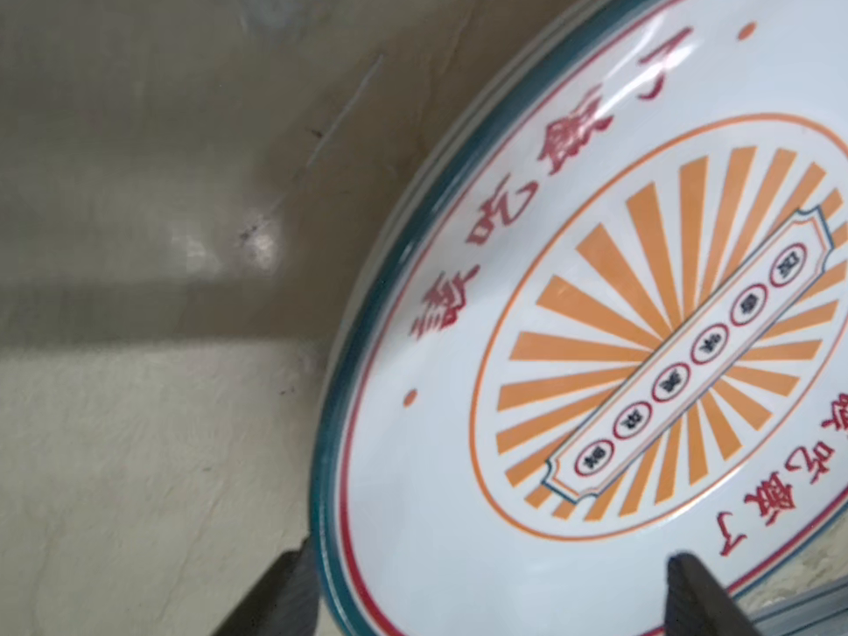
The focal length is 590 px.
Report fingertip-to-sunburst plate seen at (682,290) range.
Answer:
0.075 meters
